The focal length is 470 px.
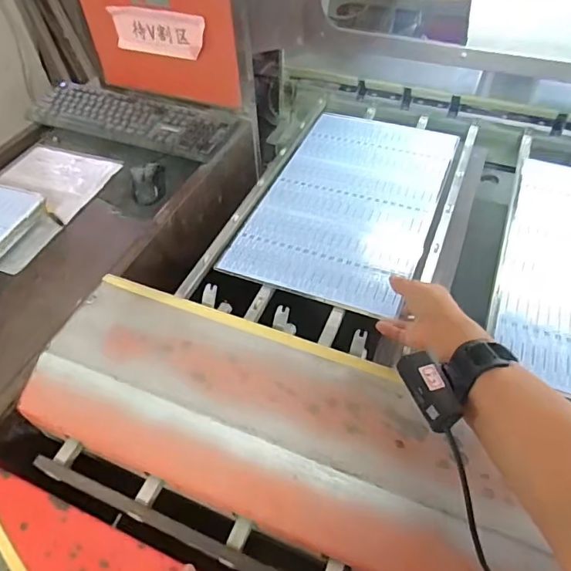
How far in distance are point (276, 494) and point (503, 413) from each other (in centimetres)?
22.9

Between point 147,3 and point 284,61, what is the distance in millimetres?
308

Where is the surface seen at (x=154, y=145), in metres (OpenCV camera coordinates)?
(-0.246, -0.263, 0.891)

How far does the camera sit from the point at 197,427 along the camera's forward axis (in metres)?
0.501

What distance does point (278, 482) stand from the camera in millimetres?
470

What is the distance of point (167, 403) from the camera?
1.696 ft

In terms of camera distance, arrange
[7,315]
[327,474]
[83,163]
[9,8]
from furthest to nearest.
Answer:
[9,8]
[83,163]
[7,315]
[327,474]

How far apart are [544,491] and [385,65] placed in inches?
38.80

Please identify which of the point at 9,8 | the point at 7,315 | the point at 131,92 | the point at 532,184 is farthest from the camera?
the point at 9,8

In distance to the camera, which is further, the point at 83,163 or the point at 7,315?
the point at 83,163

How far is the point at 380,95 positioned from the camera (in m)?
1.012

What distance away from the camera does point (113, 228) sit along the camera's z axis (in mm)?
799

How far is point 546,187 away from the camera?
0.808m

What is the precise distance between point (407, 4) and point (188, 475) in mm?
1421

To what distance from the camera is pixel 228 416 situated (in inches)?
19.81

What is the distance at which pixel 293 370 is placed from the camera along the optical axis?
1.740ft

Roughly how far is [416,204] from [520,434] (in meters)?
0.491

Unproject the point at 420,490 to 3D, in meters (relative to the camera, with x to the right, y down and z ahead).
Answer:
(0.128, 0.193, 0.447)

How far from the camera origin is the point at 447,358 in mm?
453

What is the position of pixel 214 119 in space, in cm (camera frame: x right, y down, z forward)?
(-13.7, -32.1, 92.1)

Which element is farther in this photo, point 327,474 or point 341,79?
point 341,79

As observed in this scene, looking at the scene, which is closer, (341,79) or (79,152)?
(79,152)

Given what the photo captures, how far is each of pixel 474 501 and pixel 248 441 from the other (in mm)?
224
